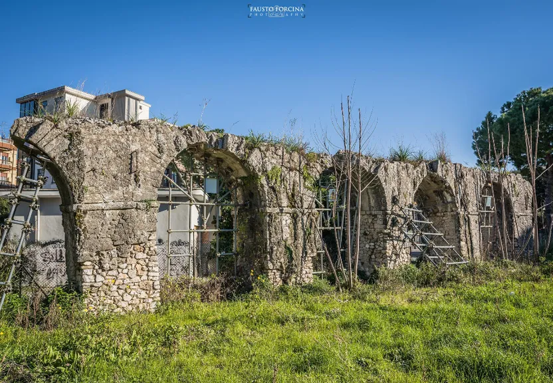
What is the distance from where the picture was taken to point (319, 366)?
5078 mm

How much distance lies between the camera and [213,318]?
24.9 ft

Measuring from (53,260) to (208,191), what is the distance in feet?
19.2

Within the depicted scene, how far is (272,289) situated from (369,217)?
4.33 m

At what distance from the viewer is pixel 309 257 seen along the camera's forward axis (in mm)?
10680

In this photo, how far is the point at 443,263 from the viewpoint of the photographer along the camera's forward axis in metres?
12.6

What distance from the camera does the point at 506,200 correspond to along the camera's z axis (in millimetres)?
17328

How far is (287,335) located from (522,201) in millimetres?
15559

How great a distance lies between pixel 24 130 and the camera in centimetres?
733

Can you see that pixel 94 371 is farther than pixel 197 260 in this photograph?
No

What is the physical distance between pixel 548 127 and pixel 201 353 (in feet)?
65.2

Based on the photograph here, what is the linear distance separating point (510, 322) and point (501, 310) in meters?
0.60

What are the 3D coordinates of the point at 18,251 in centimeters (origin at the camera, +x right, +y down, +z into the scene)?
(-453, 106, 712)

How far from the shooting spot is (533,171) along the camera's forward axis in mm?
12844

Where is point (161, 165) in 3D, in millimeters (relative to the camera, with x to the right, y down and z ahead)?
(-2465, -561, 8648)

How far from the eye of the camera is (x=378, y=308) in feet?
26.0

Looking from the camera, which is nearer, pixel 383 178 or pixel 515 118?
pixel 383 178

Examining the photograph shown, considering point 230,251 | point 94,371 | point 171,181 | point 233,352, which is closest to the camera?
point 94,371

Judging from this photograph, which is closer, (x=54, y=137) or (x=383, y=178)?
(x=54, y=137)

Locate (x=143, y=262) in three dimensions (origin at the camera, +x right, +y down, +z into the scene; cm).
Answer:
(-268, 143, 818)

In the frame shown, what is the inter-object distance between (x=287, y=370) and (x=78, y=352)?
8.62 feet

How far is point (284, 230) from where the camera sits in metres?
10.3

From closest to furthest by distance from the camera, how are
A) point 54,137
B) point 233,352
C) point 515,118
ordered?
point 233,352 < point 54,137 < point 515,118
